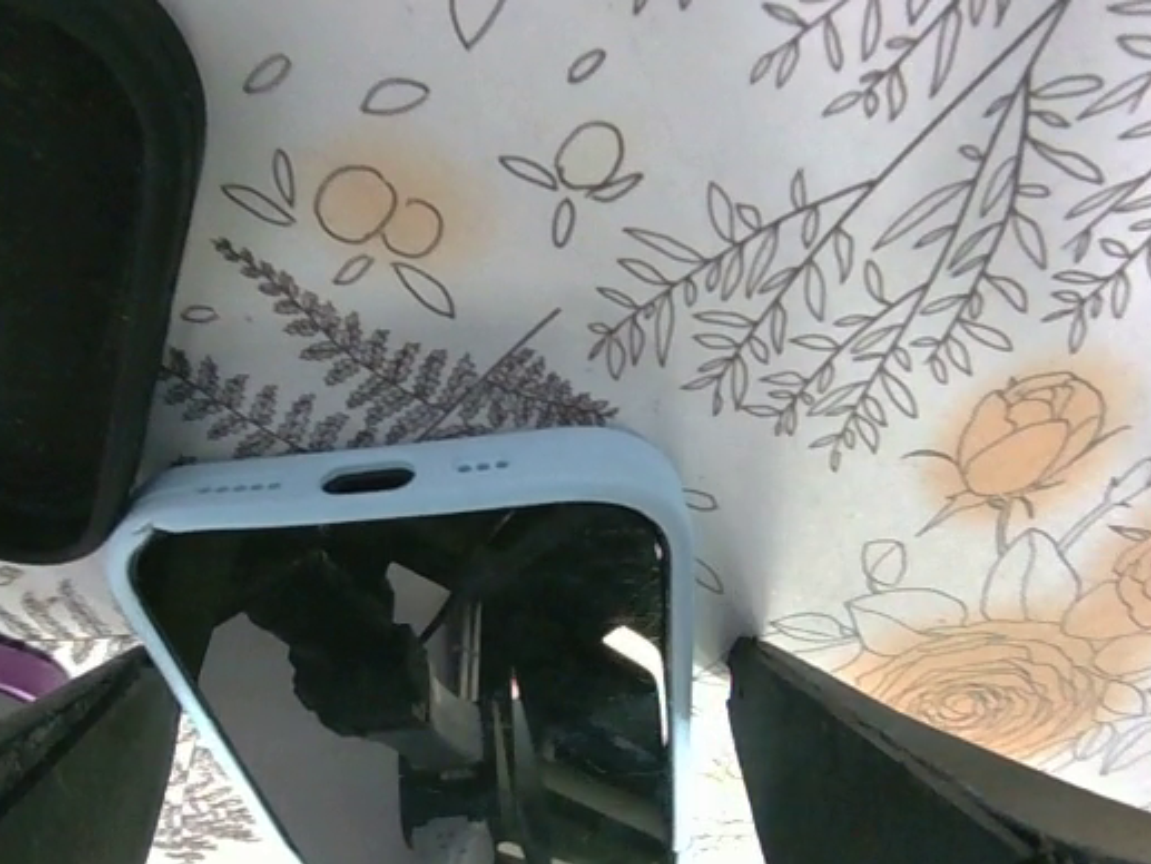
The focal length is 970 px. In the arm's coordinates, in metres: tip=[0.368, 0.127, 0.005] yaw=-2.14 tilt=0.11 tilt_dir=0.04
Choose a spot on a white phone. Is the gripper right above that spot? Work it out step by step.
White phone: pixel (361, 591)
Spot straight below the gripper: (453, 663)
Gap right in the image ~ -0.012 m
Gap up in the image ~ 0.024 m
Image right, in the arm's axes = (cos(yaw), sin(yaw)) = (cos(-2.14), sin(-2.14)) = (-0.539, -0.842)
Image up, in the arm's axes = (-sin(yaw), cos(yaw)) = (0.842, -0.539)
Move = gap right * image right + gap up * image up = -0.012 * (-0.539, -0.842) + 0.024 * (0.842, -0.539) = (0.027, -0.003) m
Target = tip + move = (0.368, 0.127) + (0.027, -0.003) = (0.395, 0.124) m
Distance to move = sqrt(0.027**2 + (-0.003)**2) = 0.027 m
Lined up (within 0.02 m)? 0.027 >= 0.02, so no
